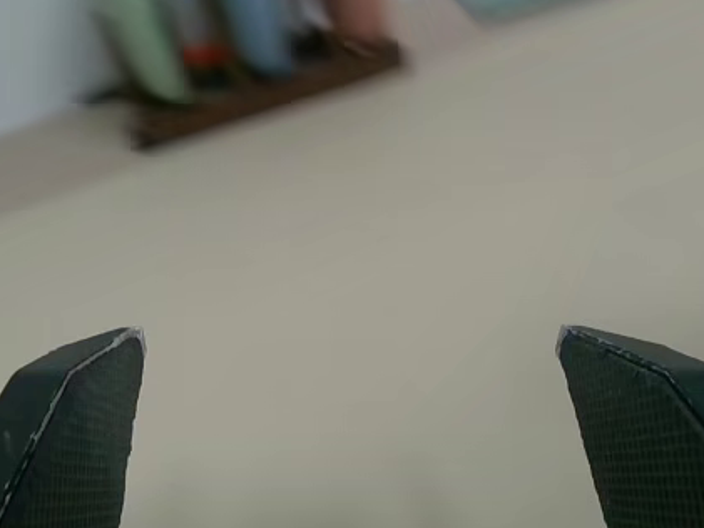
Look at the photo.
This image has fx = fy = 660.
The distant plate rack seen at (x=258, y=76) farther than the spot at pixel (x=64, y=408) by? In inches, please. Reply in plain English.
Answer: Subtracting the depth of the spot at pixel (x=64, y=408) from that of the distant plate rack seen at (x=258, y=76) gives 16.7 inches.
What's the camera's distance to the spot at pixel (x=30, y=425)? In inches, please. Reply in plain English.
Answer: The spot at pixel (x=30, y=425) sits 2.5 inches from the camera.
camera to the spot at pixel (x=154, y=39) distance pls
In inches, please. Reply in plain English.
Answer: Measured from the camera, the spot at pixel (x=154, y=39) is 17.8 inches away.
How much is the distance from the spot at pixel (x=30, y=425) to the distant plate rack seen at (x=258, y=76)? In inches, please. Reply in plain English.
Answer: The distance from the spot at pixel (x=30, y=425) to the distant plate rack seen at (x=258, y=76) is 18.0 inches.
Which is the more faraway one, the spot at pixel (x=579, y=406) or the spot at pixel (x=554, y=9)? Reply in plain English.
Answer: Between the spot at pixel (x=579, y=406) and the spot at pixel (x=554, y=9), the object deeper in the scene is the spot at pixel (x=554, y=9).
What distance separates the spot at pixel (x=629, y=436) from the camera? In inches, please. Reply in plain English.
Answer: The estimated depth of the spot at pixel (x=629, y=436) from the camera is 3.4 inches.
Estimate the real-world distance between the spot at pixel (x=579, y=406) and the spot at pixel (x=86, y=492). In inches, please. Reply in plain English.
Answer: The Euclidean distance from the spot at pixel (x=579, y=406) to the spot at pixel (x=86, y=492) measures 2.8 inches.
